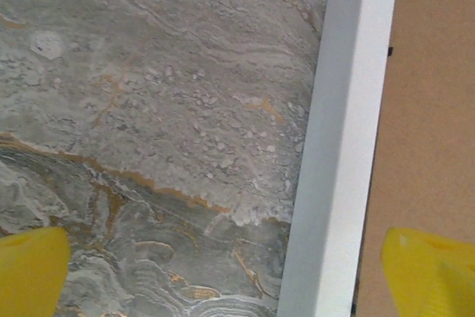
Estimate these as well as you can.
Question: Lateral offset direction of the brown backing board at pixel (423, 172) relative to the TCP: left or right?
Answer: right

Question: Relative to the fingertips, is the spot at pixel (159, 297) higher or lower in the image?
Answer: lower

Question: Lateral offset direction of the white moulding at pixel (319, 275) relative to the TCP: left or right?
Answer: right

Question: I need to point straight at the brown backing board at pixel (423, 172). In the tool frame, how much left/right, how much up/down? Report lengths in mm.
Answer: right by 117 millimetres, down by 32 millimetres

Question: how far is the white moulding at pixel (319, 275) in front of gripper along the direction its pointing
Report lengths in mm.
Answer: 24 millimetres

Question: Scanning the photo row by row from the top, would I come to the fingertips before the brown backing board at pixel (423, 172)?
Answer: no

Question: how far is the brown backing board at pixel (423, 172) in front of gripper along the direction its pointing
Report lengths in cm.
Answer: 8.7 centimetres

